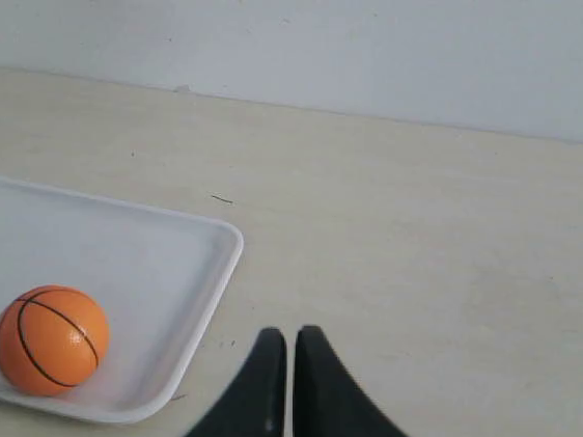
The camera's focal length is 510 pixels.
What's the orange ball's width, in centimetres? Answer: 5.8
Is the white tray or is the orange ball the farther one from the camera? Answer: white tray
